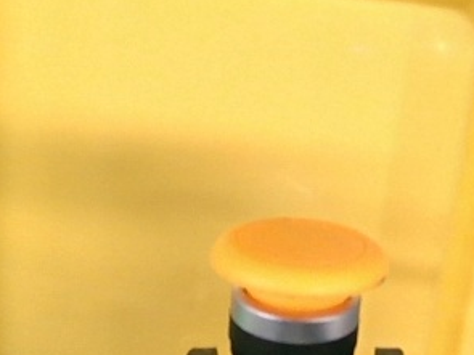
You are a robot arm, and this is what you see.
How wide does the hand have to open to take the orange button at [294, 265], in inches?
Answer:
1.4 inches.
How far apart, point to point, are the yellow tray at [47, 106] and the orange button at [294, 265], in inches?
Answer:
7.9 inches.
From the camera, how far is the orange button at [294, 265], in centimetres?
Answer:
12.5 centimetres.
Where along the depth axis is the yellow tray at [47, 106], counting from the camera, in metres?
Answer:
0.278 metres.
